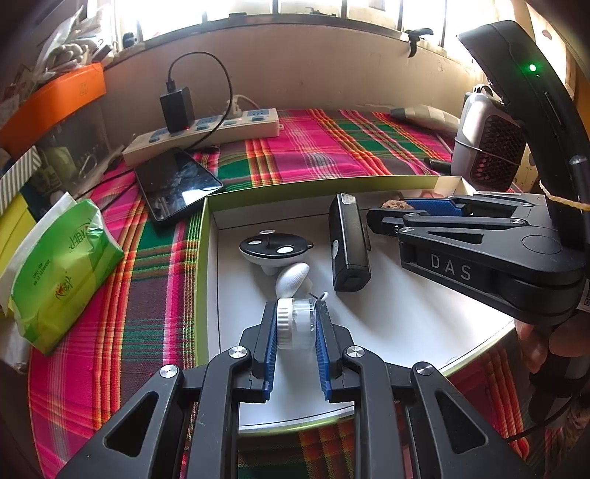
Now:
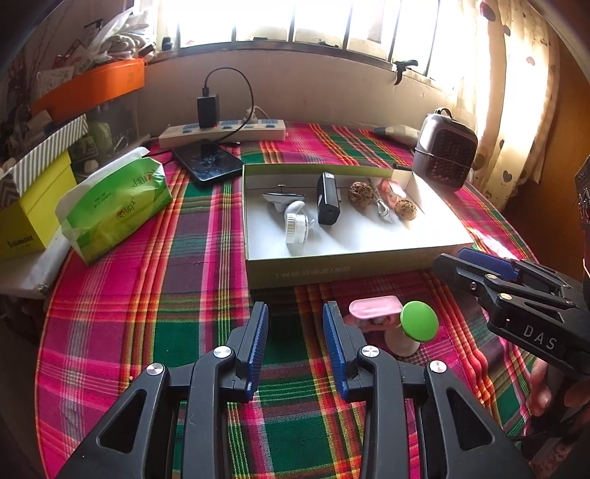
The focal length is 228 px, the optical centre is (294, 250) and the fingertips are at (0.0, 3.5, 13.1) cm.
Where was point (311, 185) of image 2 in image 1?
[319, 211]
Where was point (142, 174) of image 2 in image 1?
[79, 228]
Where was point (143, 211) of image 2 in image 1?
[85, 284]
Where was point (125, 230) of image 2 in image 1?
[70, 313]
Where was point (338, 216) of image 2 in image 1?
[367, 282]
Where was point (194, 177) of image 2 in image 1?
[151, 214]
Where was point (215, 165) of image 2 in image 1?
[180, 189]
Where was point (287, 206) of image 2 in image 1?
[279, 274]
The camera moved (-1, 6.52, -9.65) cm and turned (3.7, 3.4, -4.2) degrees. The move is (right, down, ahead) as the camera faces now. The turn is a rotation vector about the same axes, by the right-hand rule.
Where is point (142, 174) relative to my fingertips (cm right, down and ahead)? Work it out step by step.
Same point in image 1: (79, 228)
Lens distortion: too large to triangulate
Estimated depth ≈ 21.1 cm
Right of the camera ≈ -17.7 cm
Down from the camera ≈ -8.8 cm
From the fingertips = (right, down, depth) − fingertips = (-17.7, -8.8, 21.1) − (0.0, 3.5, 13.1) = (-17.7, -12.3, 8.0) cm
If I closed now, would that point be between the fingertips? no
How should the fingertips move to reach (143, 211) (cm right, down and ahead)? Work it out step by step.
Same point in image 1: (85, 284)
Lens distortion: too large to triangulate
Estimated depth ≈ 20.4 cm
Right of the camera ≈ -16.3 cm
Down from the camera ≈ -4.3 cm
From the fingertips = (right, down, depth) − fingertips = (-16.3, -4.3, 20.4) − (0.0, 3.5, 13.1) = (-16.3, -7.8, 7.3) cm
If I closed now, would that point be between the fingertips? no
